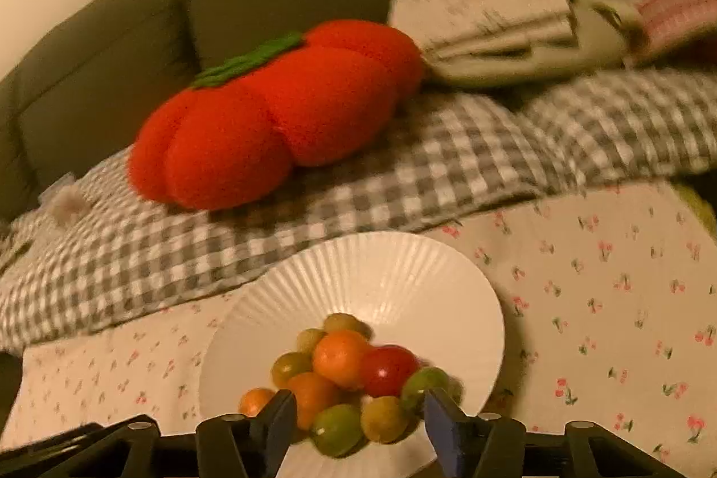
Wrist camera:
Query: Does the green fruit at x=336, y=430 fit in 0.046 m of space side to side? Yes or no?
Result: yes
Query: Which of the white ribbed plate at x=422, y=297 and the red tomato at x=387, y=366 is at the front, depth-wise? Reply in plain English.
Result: The red tomato, I think.
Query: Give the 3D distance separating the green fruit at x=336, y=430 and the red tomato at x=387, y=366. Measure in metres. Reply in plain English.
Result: I get 0.047 m.
